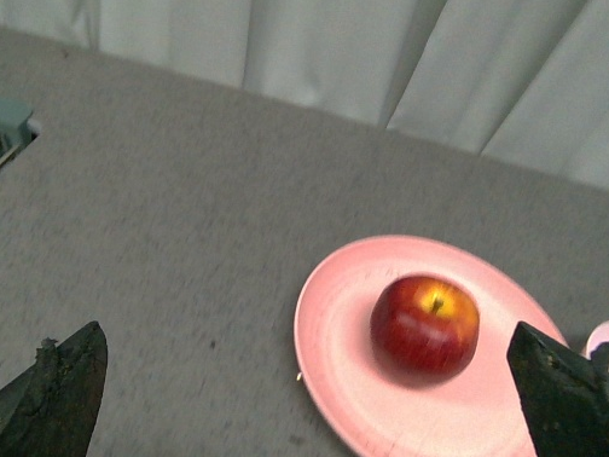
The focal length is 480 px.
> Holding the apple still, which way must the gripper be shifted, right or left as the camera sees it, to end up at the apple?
right
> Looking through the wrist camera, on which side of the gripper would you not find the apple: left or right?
left
